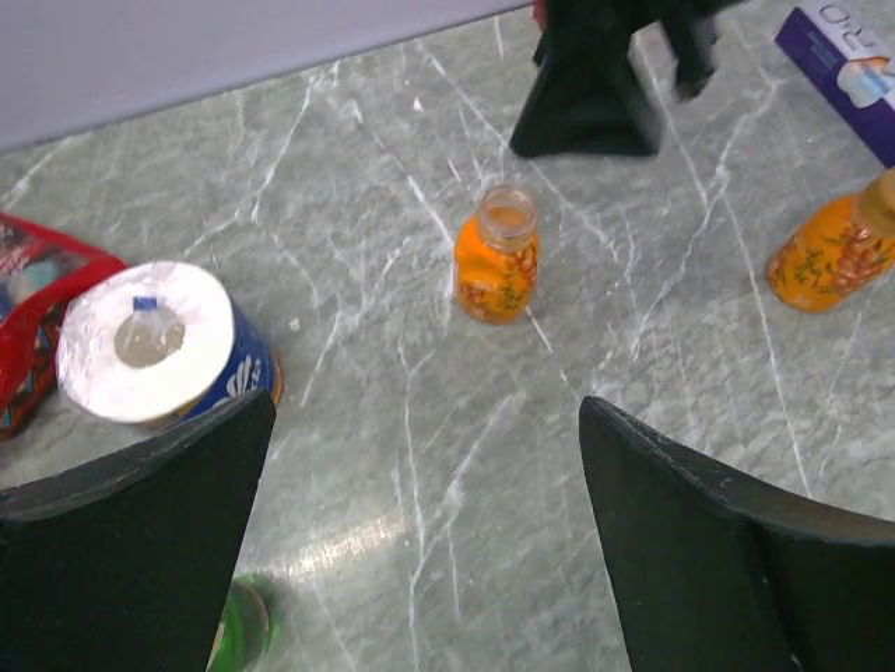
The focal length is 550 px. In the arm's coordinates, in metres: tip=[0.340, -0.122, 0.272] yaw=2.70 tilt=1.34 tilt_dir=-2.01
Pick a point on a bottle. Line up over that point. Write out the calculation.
Bottle: at (841, 251)
Spot straight below the gripper: (433, 527)
Gap right in the image ≈ 0.287 m
Gap up in the image ≈ 0.181 m
Image right, in the arm's axes = (cos(yaw), sin(yaw)) = (cos(2.70), sin(2.70)) = (-0.904, 0.427)
Image up, in the arm's axes = (-sin(yaw), cos(yaw)) = (-0.427, -0.904)
Move = gap right · image right + gap up · image up = 0.287 · (-0.904, 0.427) + 0.181 · (-0.427, -0.904) = (-0.337, -0.041) m
Goal = tip + move = (0.340, -0.122) + (-0.337, -0.041) = (0.003, -0.163) m
Length of the move = √((-0.337)² + (-0.041)²) = 0.339 m
Already lined up (within 0.02 m)? 0.339 ≥ 0.02, so no
